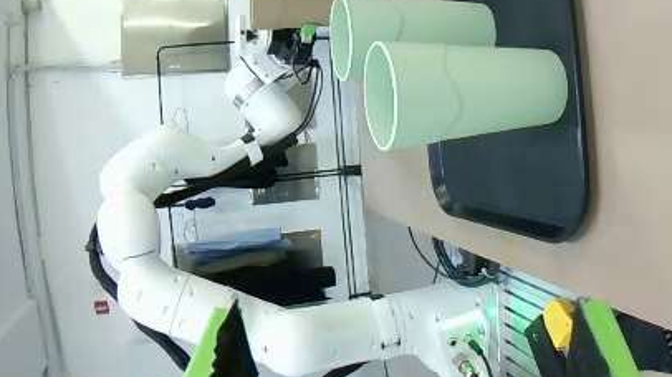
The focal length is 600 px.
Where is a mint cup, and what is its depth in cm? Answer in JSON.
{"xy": [429, 91], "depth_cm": 44.5}
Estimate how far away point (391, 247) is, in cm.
392.9
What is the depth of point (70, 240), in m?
3.840
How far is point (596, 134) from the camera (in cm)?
46.4
